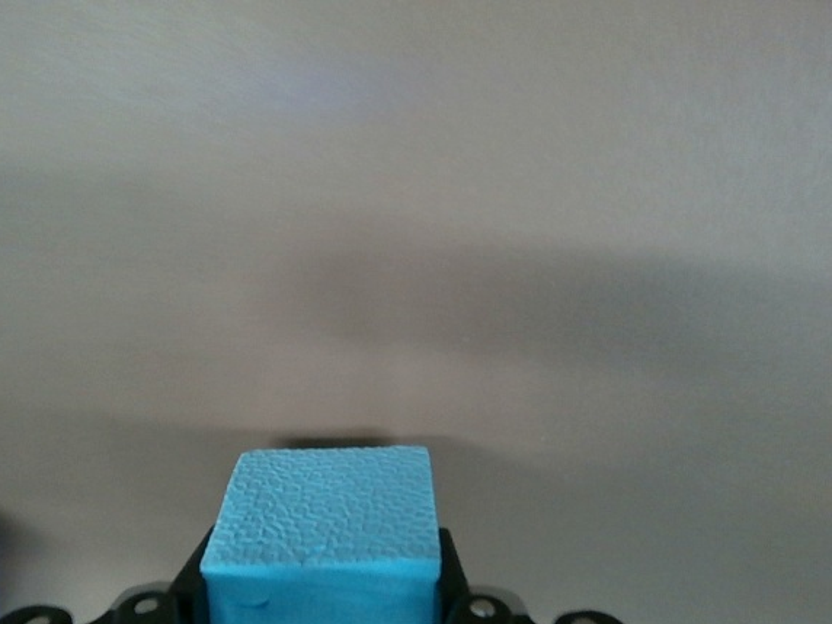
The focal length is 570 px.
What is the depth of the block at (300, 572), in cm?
12.5
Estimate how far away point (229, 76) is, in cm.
16.6
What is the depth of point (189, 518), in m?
0.213
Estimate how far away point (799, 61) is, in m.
0.162
